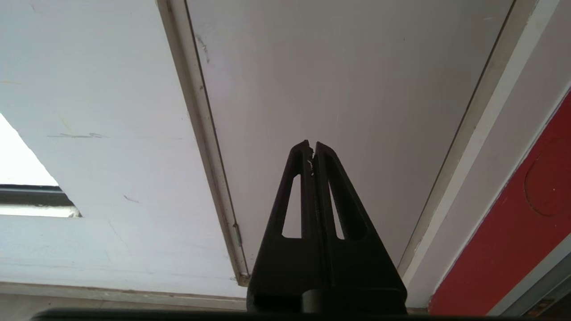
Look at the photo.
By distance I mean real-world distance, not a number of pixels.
The straight-line distance between the point at column 75, row 196 and the point at column 394, row 114 is 835 mm.
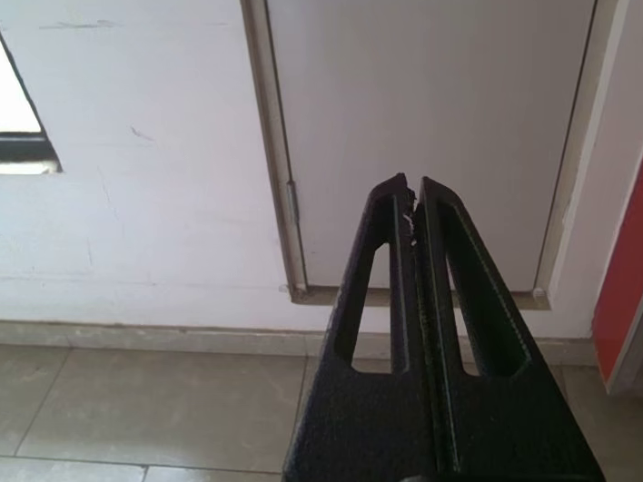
The straight-line distance between the point at column 525, row 234 and the point at column 614, row 217 is 173 mm.
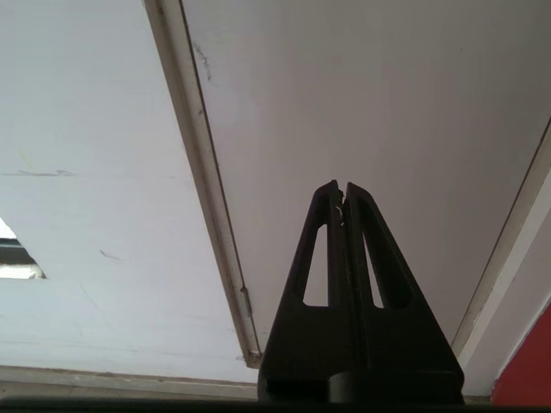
The straight-line distance between the point at column 119, row 165 and the point at column 251, row 215 is 240 mm.
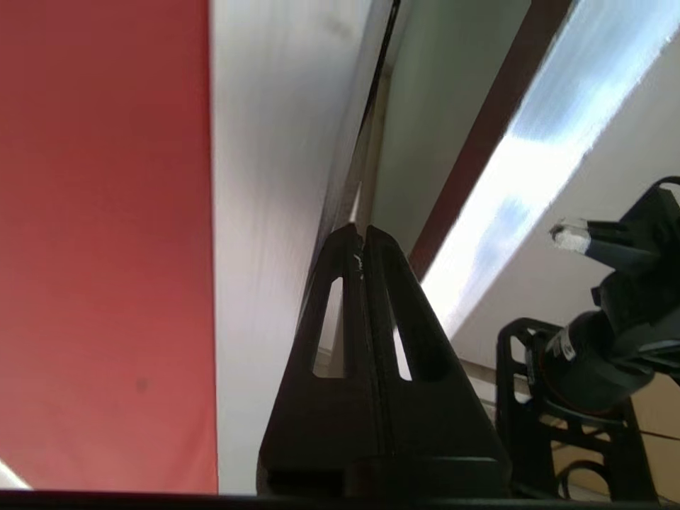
The straight-line distance between the point at column 635, row 305 and the point at column 620, row 241 is 64 mm.
